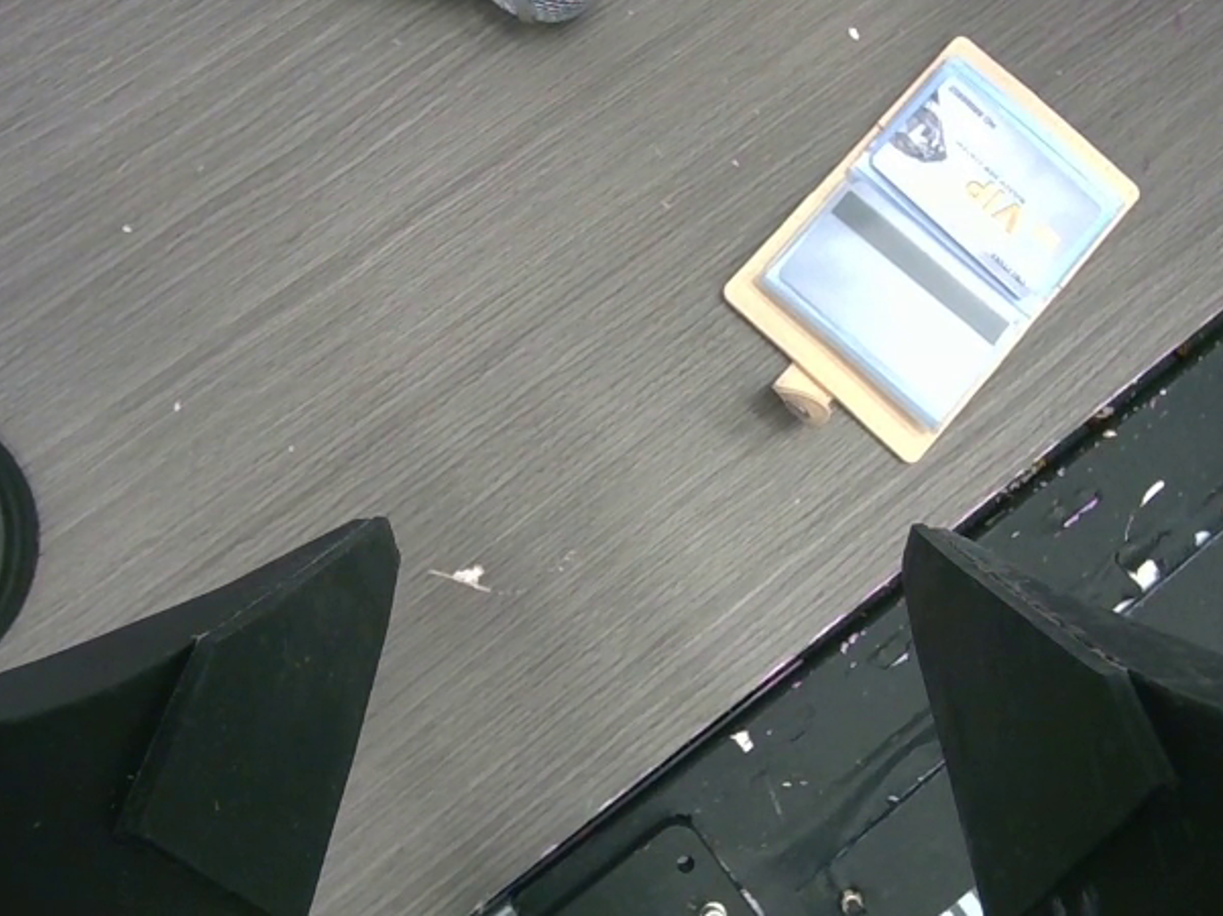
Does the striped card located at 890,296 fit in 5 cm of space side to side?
no
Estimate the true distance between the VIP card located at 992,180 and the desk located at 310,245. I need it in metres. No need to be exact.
~0.28 m
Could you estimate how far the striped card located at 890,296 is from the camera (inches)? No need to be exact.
~14 in
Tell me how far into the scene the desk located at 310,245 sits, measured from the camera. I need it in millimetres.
~341 mm
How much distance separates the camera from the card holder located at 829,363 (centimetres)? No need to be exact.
~35 cm
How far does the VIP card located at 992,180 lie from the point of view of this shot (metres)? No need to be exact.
~0.36 m
